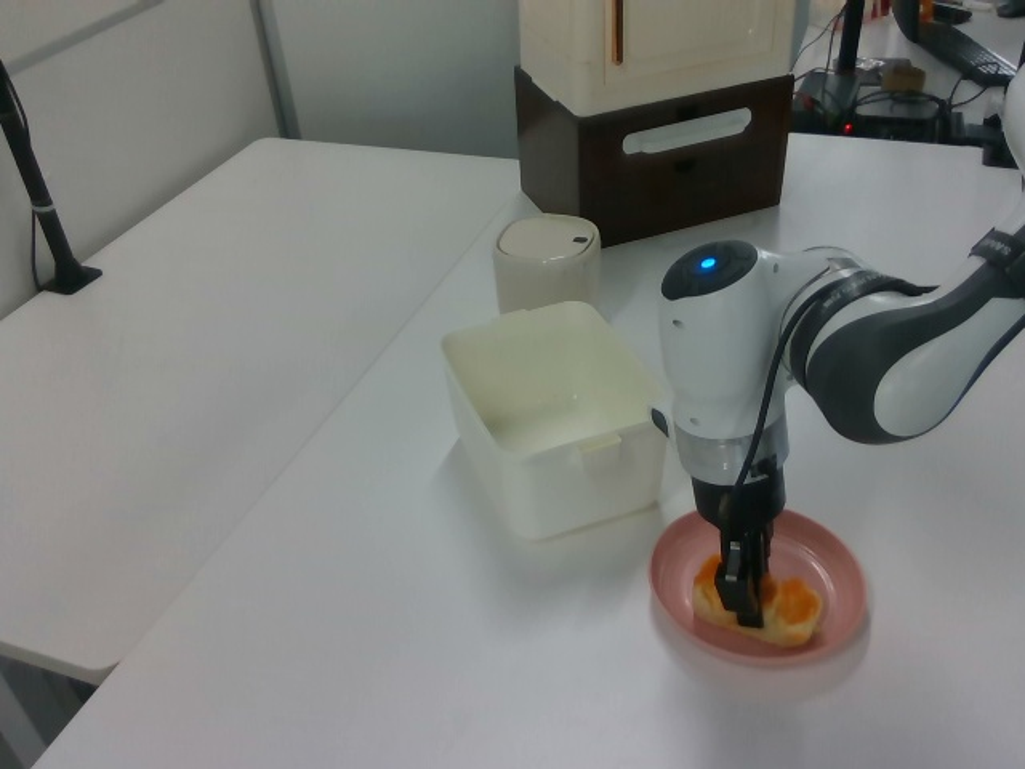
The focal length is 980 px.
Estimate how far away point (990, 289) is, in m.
0.626
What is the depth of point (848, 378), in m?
0.641
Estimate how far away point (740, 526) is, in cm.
79.2
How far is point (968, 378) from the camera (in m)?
0.646
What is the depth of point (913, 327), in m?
0.629
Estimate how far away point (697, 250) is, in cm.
71.7
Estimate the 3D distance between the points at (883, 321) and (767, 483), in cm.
18.4
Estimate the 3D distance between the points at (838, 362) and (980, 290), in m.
0.098
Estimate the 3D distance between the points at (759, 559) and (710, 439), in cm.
14.7
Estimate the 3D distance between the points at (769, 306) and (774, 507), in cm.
18.3
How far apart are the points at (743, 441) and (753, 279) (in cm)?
12.9
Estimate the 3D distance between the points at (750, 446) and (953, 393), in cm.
15.1
